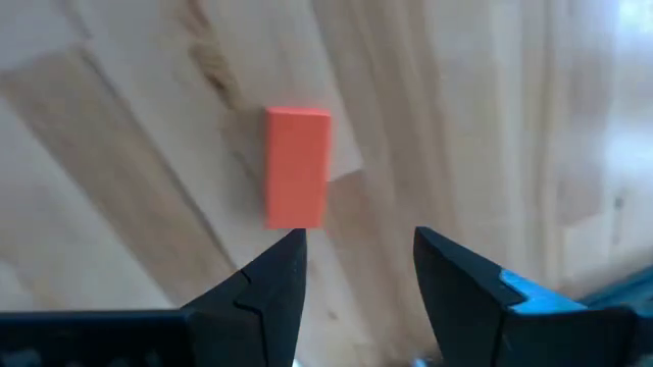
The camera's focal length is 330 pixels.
For alignment with the red-orange block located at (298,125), the direction of travel is left.
Only counting the approach direction, the red-orange block is forward of the fingertip plane by 0.058 metres.
Seen from the hand camera, aiming at the red-orange block calls for a shift up.
